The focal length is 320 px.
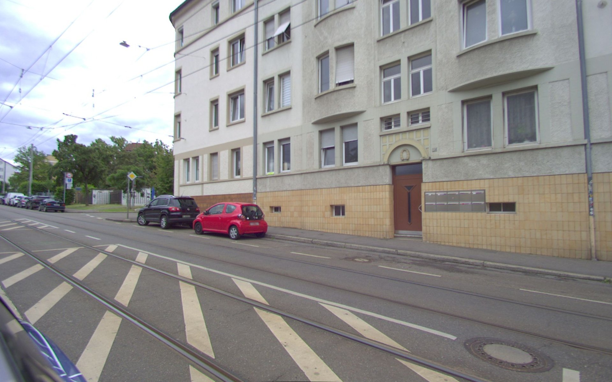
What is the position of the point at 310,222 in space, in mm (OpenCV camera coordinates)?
(410, 1426, 14498)

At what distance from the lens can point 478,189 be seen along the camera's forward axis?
10053 mm

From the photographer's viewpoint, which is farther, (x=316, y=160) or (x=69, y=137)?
(x=69, y=137)

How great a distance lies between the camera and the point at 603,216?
26.9 ft

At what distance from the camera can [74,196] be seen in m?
48.0

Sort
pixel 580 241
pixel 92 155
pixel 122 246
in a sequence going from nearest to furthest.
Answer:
1. pixel 580 241
2. pixel 122 246
3. pixel 92 155

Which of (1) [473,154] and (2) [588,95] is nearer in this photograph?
(2) [588,95]

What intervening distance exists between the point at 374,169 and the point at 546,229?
5.69 meters

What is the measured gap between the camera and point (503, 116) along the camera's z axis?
32.1ft

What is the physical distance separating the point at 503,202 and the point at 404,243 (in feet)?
10.8

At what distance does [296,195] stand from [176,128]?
13.2 meters

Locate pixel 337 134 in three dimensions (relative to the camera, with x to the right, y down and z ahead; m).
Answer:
(1.56, -2.32, 13.75)

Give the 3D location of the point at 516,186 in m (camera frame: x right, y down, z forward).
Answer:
(6.37, -0.11, 9.42)

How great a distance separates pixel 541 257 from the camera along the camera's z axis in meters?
8.71

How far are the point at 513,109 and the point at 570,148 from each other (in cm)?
208

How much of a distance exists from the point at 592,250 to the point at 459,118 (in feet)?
16.5

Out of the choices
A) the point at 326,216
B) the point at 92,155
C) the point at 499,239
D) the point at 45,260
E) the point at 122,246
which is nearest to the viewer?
the point at 45,260

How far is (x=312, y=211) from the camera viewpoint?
14.4 m

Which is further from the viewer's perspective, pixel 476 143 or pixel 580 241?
pixel 476 143

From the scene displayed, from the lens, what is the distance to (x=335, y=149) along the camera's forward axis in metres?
13.8

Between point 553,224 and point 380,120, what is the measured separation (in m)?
6.44

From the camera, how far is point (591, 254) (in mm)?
8282

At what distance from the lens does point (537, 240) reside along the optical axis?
9.01 m
